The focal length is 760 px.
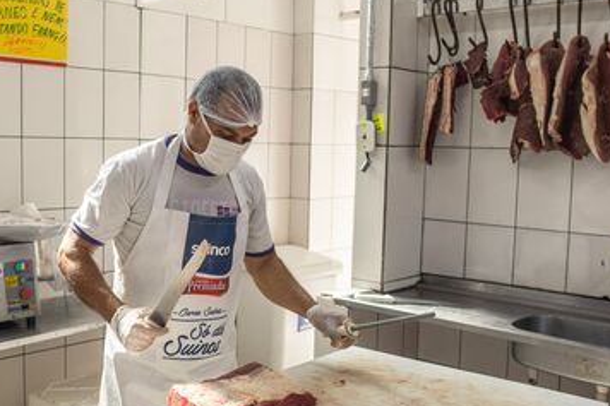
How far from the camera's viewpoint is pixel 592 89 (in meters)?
3.21

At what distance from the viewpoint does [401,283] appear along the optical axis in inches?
152

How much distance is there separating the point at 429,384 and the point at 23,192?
235cm

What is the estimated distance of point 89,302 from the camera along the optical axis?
94.7 inches

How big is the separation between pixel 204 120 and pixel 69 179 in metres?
1.69

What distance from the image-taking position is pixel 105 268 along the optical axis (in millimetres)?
4149

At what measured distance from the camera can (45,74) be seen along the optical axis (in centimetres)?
377

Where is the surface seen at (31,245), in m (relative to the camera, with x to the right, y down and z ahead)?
(-1.21, 0.19, 3.26)

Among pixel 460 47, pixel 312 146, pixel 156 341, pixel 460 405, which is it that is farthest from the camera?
pixel 312 146

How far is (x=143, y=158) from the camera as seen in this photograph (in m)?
2.61

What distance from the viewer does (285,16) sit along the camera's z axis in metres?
5.32

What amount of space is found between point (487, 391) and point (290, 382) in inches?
23.6

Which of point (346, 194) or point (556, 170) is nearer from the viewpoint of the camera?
point (556, 170)

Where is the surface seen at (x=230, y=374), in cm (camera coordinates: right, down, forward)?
(-22, 50, 221)

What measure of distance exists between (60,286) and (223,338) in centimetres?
141

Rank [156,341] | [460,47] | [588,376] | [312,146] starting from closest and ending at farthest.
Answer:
[156,341], [588,376], [460,47], [312,146]

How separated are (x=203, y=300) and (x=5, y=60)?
1786mm

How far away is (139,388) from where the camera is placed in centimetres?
260

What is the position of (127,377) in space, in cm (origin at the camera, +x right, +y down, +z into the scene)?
(-62, 61, 261)

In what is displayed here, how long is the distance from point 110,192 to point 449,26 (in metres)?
2.03

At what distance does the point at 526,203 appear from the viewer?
367cm

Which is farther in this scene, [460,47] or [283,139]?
[283,139]

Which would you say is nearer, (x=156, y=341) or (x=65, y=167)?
(x=156, y=341)
